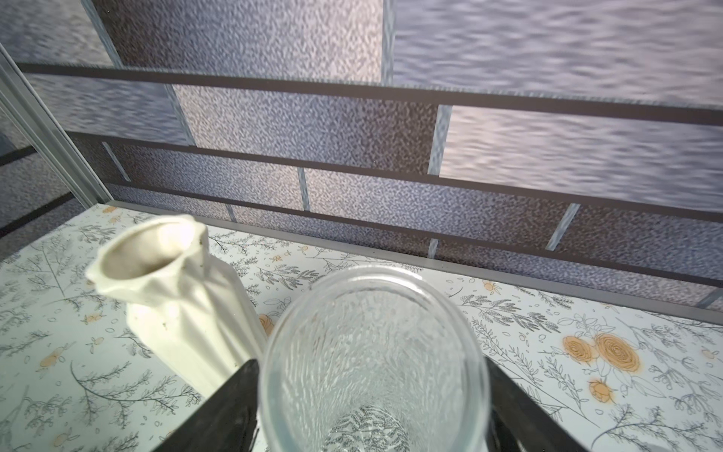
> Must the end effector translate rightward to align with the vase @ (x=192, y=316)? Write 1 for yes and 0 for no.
0
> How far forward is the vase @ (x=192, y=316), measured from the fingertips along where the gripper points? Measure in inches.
About 1.7 inches.
